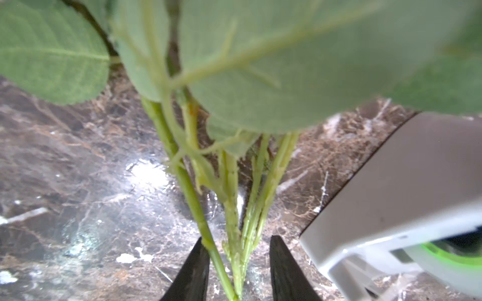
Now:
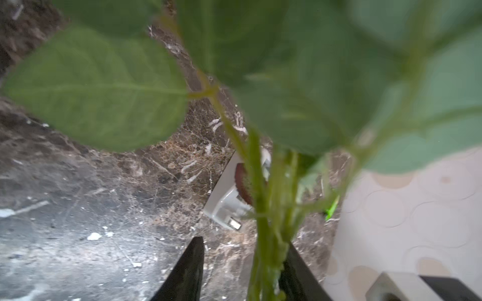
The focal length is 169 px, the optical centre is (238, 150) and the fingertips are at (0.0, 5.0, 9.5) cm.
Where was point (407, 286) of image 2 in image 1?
out of view
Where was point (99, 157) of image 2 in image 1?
[106, 138]
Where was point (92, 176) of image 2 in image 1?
[101, 172]
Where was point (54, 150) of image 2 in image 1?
[22, 122]
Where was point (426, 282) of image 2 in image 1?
out of view
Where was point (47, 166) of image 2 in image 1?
[22, 152]
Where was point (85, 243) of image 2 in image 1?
[116, 265]
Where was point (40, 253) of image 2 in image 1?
[61, 271]
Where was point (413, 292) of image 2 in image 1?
out of view
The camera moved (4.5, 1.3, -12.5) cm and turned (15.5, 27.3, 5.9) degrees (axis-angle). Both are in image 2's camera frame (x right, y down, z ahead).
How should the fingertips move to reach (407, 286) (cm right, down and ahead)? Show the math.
Same point in image 1: out of view, so can't triangulate
Depth ≈ 9.0 cm
Right of the camera ≈ 9.1 cm
Down from the camera ≈ 6.8 cm
From the fingertips = (right, down, depth) − fingertips = (9.1, 6.8, 9.0) − (0.0, 5.0, 9.5) = (9.1, 1.8, -0.5) cm
Between the fingers? no
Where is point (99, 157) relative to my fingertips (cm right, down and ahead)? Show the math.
Same point in image 1: (106, 138)
Lens distortion: small
With the camera's turn undone = (106, 138) rotated by (-15.5, -27.3, -5.9) degrees = (-143, 230)
Parallax in x = -143 − 99 = -242 px
Pixels from centre = -143 − 238 = -381 px
Depth = (focal length × move right − pixels from centre × move ahead) / parallax = (169 × 4.5 − (-381) × (-12.5)) / (-242) = (760.5 − 4762.5) / (-242) = -4002 / (-242) = 16.5 cm
Right of the camera = (x − centre x) × depth / focal length = (99 − 238) × 16.5 / 169 = -13.6 cm
Down from the camera = (y − centre y) × depth / focal length = (157 − 150) × 16.5 / 169 = 0.7 cm
From the fingertips = (right, down, depth) − fingertips = (-13.6, 0.7, 16.5) − (0.0, 5.0, 9.5) = (-13.6, -4.3, 7.0) cm
Between the fingers? no
